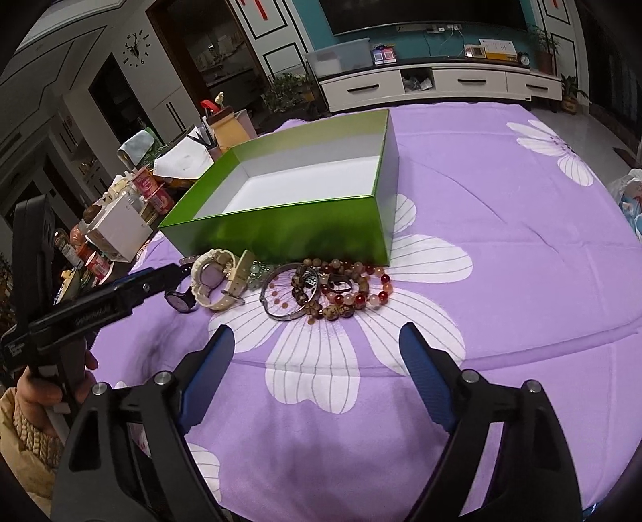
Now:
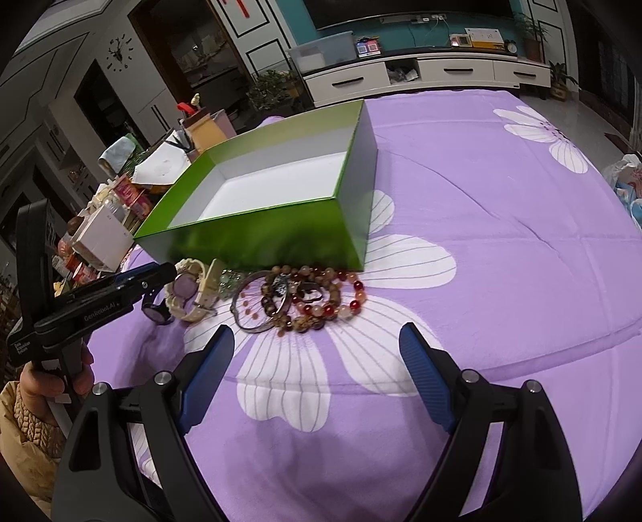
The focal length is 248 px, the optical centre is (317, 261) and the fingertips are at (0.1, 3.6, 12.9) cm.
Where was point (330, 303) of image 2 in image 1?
[360, 293]
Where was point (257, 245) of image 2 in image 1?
[287, 239]
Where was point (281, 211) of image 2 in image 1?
[313, 207]
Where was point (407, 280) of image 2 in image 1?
[430, 275]
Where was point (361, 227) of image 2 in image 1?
[387, 227]
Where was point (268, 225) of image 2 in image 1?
[299, 220]
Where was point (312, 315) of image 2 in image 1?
[343, 303]
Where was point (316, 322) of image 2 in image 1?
[347, 310]
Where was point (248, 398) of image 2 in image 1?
[277, 383]
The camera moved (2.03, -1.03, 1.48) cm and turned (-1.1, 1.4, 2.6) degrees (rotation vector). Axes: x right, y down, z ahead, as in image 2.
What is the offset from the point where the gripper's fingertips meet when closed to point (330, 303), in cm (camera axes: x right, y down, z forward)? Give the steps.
Same point in image 1: (360, 293)
Lens distortion: small
Corrected for the turn = (360, 293) rotated by (1.1, -1.4, -2.6) degrees = (355, 286)
Disparity in x = 355 - 330 = 25 px
Pixels from centre = 355 - 317 = 38 px
Depth = (focal length · move right - pixels from centre · move ahead) / disparity = (248 · 2.03 - 38 · 1.48) / 25 = (503.44 - 56.24) / 25 = 447.2 / 25 = 17.9 cm
Right of the camera = (x - centre x) · depth / focal length = (330 - 317) · 17.9 / 248 = 0.9 cm
Down from the camera = (y - centre y) · depth / focal length = (303 - 261) · 17.9 / 248 = 3.0 cm
Offset = (right, down, depth) - fingertips = (0.9, 3.0, 17.9) - (0.1, 3.6, 12.9) = (0.8, -0.6, 5.0) cm
Between the fingers? no
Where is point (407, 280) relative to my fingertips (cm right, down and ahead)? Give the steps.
Same point in image 1: (430, 275)
Lens distortion: too large to triangulate
Depth ≈ 17.4 cm
Right of the camera ≈ 6.7 cm
Down from the camera ≈ 1.4 cm
Offset = (right, down, depth) - fingertips = (6.7, 1.4, 17.4) - (0.1, 3.6, 12.9) = (6.6, -2.2, 4.5) cm
Between the fingers? no
